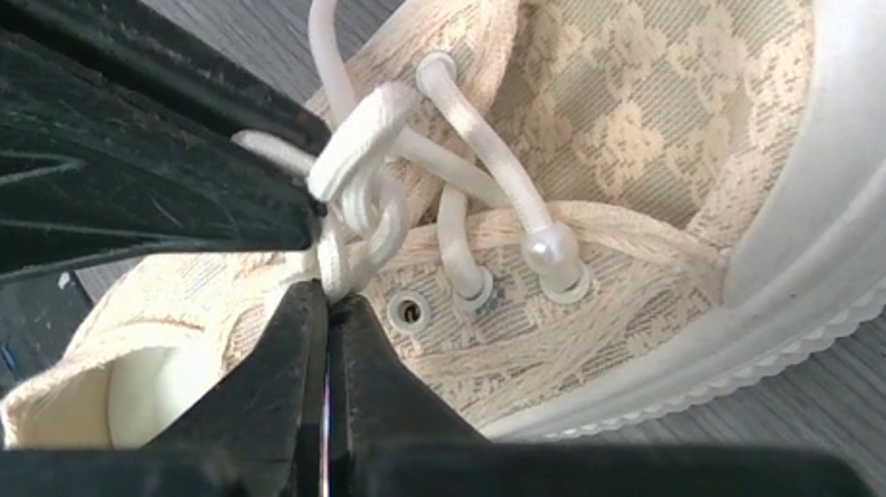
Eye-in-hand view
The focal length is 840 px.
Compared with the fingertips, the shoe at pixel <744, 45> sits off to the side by 0.06 m to the right.
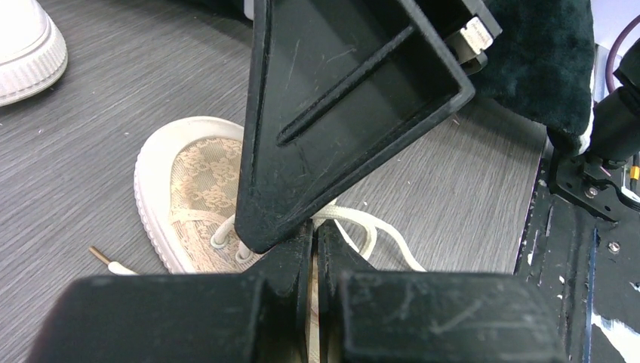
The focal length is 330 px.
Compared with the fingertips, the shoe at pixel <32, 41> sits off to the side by 0.19 m to the left.
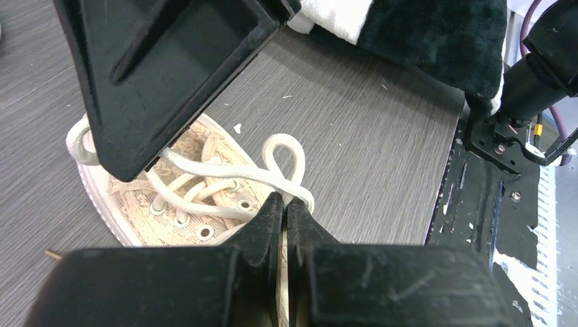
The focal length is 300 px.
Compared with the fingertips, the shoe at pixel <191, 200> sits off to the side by 0.05 m to the left.
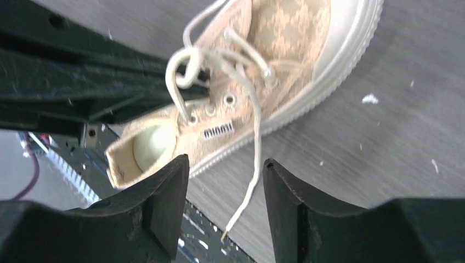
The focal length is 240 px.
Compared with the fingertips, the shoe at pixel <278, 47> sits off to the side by 0.04 m to the right.
